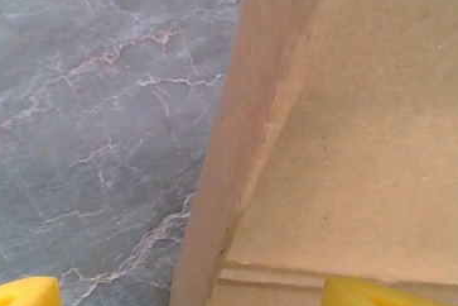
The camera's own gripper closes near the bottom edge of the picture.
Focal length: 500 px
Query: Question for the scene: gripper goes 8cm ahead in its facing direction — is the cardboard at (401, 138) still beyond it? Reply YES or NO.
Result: NO
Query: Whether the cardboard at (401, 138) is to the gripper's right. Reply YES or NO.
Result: YES
